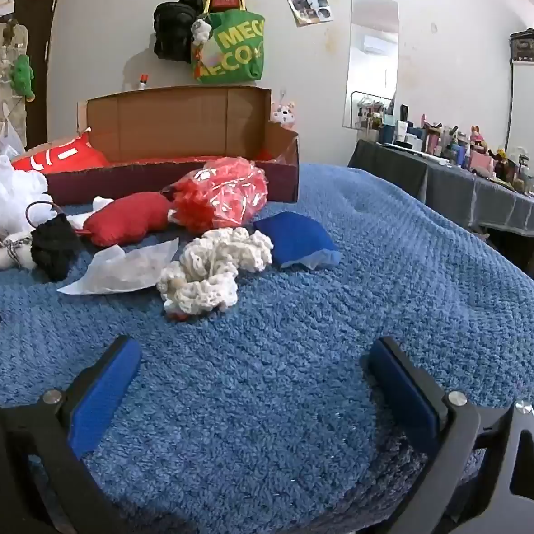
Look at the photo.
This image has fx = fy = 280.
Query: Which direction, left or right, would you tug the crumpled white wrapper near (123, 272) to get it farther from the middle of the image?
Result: Left.
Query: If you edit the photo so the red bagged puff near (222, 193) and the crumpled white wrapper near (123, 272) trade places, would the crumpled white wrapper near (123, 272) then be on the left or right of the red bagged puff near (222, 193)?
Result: Right.
